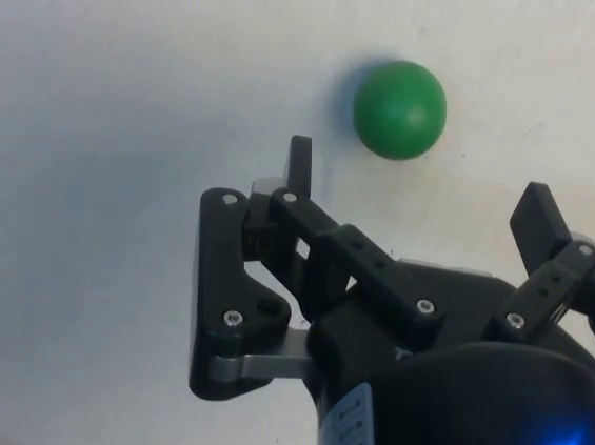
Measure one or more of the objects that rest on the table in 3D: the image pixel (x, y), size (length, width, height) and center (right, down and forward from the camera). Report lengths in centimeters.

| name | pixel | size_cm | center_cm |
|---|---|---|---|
| green ball | [400, 108] | [4.0, 3.8, 4.2] | [4.6, -5.7, 30.2] |

